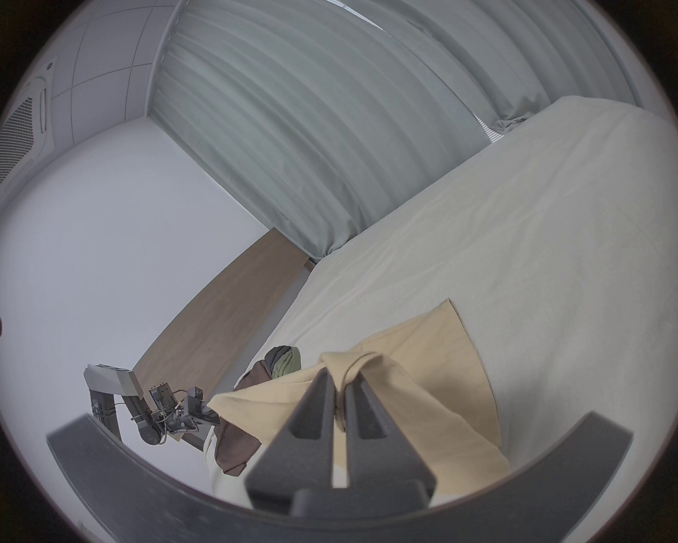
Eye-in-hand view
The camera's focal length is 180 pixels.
Q1. Give me the depth of pixel (429, 306). (Unit: centimeters) No need to be exact. Leave out the unit.
A1. 32

Q2. Distance of pixel (260, 346) from the lens? (Unit: centimeters) No need to be exact. Leave out the unit.
A2. 100

Q3. Looking at this photo, what's the depth of pixel (436, 226)? (Unit: centimeters) No need to be exact. Leave out the unit.
A3. 52

Q4. depth from camera for pixel (436, 199)
(Unit: centimeters) No need to be exact. Leave out the unit.
A4. 65

Q5. Is the camera closer to pixel (348, 134) than to pixel (333, 214)? Answer yes or no.
A5. Yes

Q6. Estimate the real-world distance between pixel (260, 346) and pixel (365, 156). (Unit: centimeters) No need to be exact. Leave out the unit.
A6. 125

Q7. What is the depth value of pixel (365, 156)? (Unit: centimeters) No need to be exact. Leave out the unit.
A7. 90

